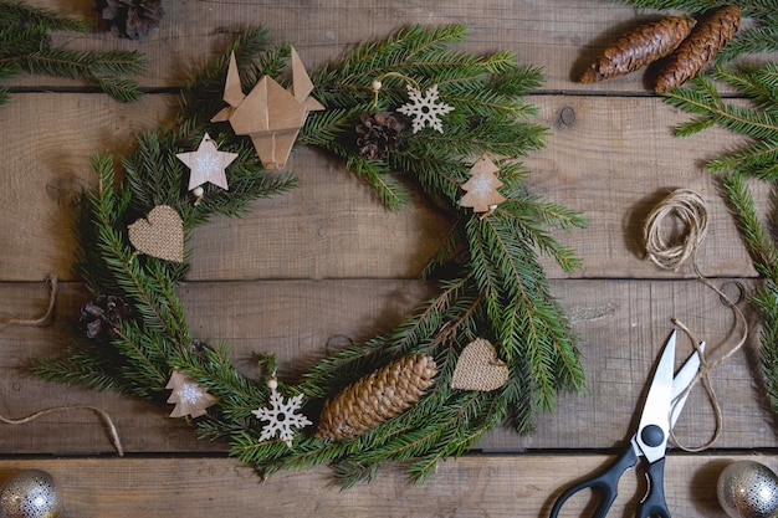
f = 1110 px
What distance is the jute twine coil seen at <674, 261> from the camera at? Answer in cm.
101.5 centimetres from the camera.
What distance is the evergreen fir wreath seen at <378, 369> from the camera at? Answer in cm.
96.2 centimetres from the camera.
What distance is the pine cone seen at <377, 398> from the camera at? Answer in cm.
94.8 centimetres from the camera.
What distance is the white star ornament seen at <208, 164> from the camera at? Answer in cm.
97.0 centimetres from the camera.
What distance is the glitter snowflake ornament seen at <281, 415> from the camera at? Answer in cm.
98.2 centimetres from the camera.
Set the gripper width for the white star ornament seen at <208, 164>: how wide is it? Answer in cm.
roughly 4.4 centimetres
